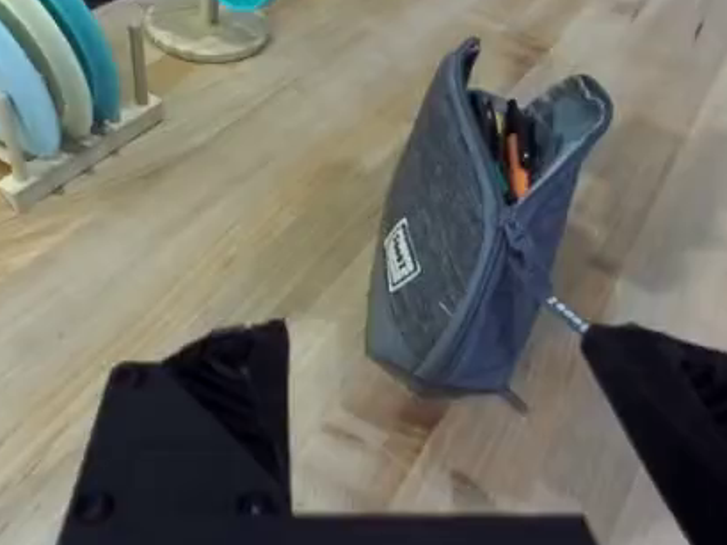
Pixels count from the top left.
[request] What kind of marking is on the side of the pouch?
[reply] It has a small white rectangular label with dark lettering on it.
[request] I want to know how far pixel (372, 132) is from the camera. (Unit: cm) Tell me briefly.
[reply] Maybe 48.0 centimetres.
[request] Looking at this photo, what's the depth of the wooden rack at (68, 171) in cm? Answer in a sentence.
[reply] It's roughly 38.0 centimetres from the lens.
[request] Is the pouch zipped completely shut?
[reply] No, it's open.
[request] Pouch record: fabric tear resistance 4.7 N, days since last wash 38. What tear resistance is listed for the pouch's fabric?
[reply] The pouch's fabric tear resistance is listed as 4.7 N.
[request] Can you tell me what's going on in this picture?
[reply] A gray-blue pouch holding pens stands open on a wooden surface between two black gripper fingers, with colored discs in a wooden rack off to the left.
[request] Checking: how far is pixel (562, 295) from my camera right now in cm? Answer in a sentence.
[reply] It's roughly 40.6 centimetres from the lens.
